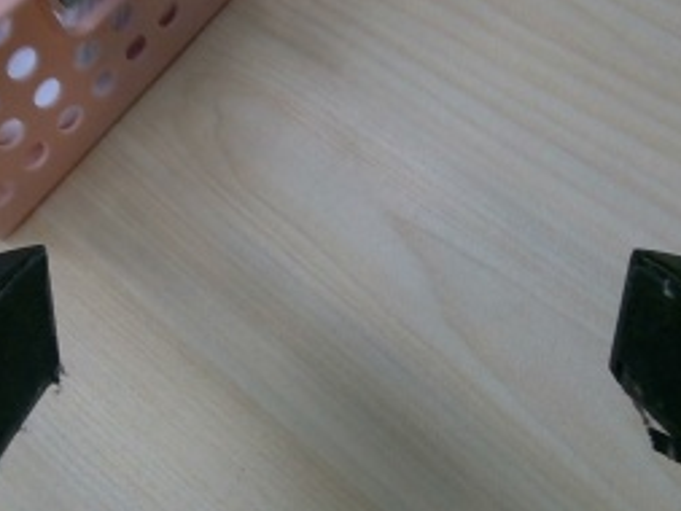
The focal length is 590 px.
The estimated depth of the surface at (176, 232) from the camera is 0.18 m.
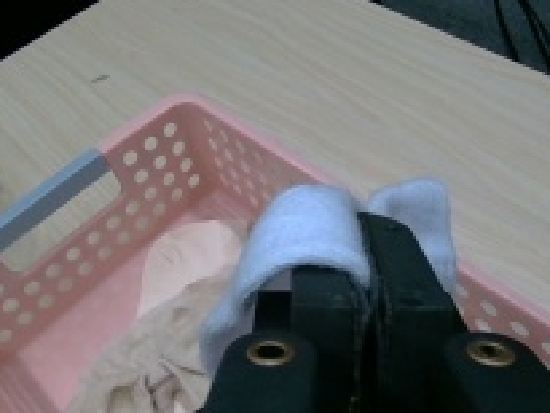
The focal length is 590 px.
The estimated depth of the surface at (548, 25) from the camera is 1.43 m.
